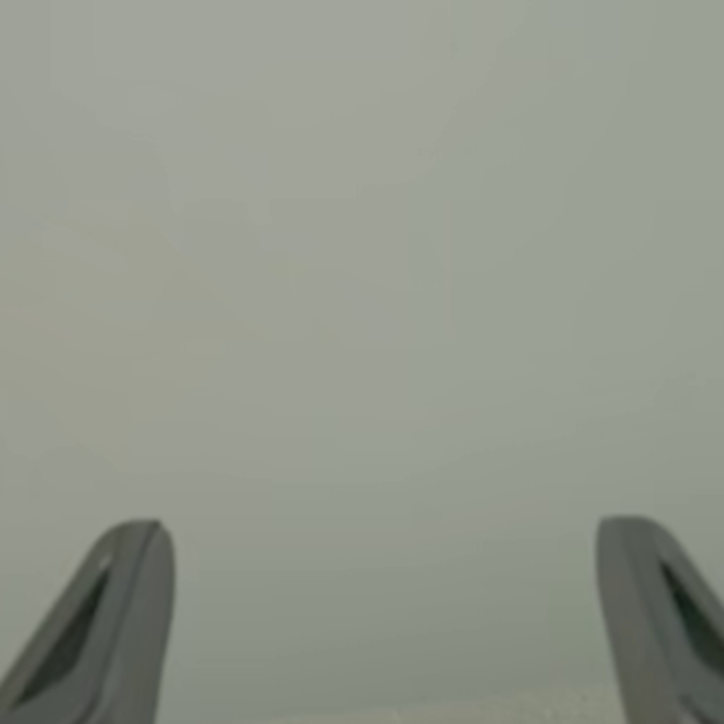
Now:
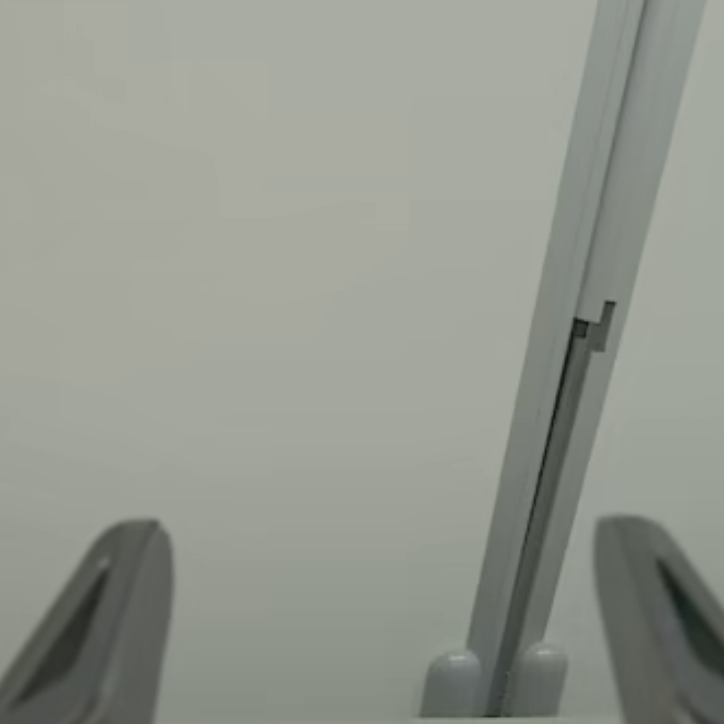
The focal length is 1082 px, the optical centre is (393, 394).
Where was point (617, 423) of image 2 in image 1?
out of view
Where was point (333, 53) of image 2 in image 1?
[504, 82]
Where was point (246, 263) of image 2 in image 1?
[458, 287]
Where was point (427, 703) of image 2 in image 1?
hidden
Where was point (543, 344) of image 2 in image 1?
out of view
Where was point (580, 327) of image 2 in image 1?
out of view
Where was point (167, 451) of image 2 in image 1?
[415, 470]
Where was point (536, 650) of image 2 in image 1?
out of view
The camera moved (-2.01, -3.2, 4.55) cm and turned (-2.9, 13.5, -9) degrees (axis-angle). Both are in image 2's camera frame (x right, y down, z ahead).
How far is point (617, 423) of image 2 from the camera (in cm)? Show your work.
Same point in image 1: out of view, so can't triangulate
Estimated depth ≈ 73.6 cm
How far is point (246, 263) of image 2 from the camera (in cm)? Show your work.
Same point in image 1: (458, 287)
Lens distortion: small
With the camera's turn undone = (458, 287) rotated by (2.9, -13.5, 9) degrees = (222, 221)
Disparity in y = 221 − 263 = -42 px
Pixels from centre = 221 − 394 = -173 px
Depth = (focal length × move down − pixels from centre × move ahead) ÷ disparity = (1082 × (-3.2) − (-173) × 4.55) ÷ (-42) = (-3462.4 − (-787.15)) ÷ (-42) = -2675.25 ÷ (-42) = 63.7 cm
